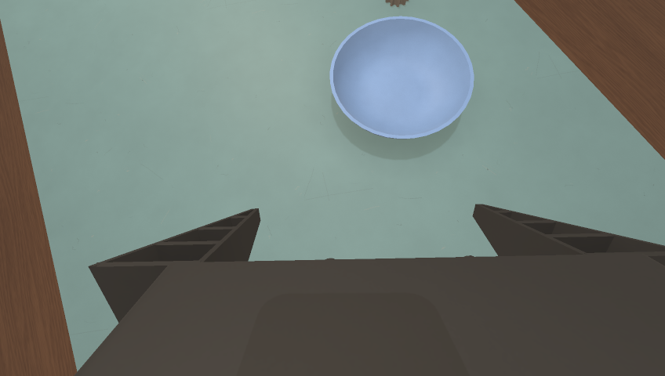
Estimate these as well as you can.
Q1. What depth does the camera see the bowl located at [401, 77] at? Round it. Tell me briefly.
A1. Somewhere near 10 in.

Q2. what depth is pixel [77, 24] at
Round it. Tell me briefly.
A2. Somewhere near 12 in.

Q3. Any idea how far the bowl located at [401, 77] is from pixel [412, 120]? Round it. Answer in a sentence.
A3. The distance is about 2 in.

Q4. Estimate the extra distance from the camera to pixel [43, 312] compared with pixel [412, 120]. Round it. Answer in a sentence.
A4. Depth difference is 29 in.

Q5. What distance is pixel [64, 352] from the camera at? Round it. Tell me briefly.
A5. Around 37 in.

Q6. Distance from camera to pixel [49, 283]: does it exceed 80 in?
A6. Nope

